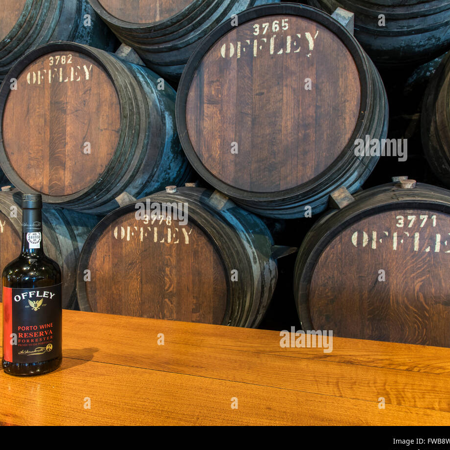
est. length of the wine bottle @ (31, 301) - 11.7 in.
d(the wine bottle @ (31, 301), the bottle label @ (32, 324)) - 1.5 in.
the wine bottle @ (31, 301) breadth - 3.7 in.
width of the bottle label @ (32, 324) - 3.8 in.
